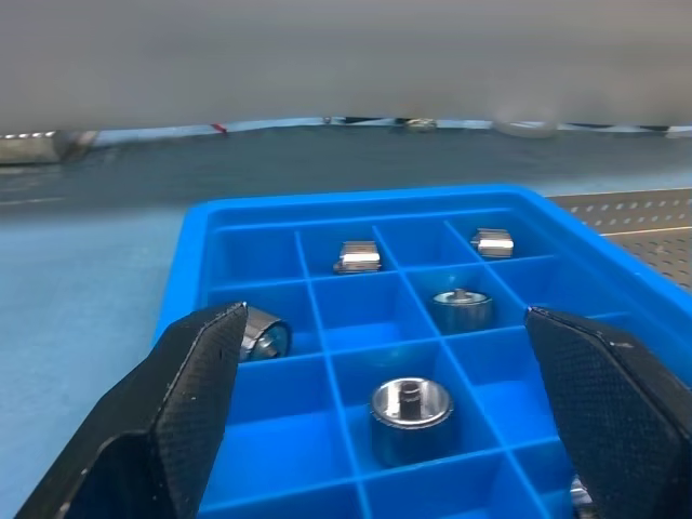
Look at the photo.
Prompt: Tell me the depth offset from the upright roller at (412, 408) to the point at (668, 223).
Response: 21.1 centimeters

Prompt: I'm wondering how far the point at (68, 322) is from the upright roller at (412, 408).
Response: 20.7 centimeters

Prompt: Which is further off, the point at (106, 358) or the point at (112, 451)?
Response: the point at (106, 358)

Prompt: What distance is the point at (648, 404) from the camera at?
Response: 6.5 centimeters

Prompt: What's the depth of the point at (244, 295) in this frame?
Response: 21.5 centimeters

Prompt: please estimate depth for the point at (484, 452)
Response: 14.1 centimeters

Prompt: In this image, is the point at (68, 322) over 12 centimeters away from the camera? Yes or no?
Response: yes

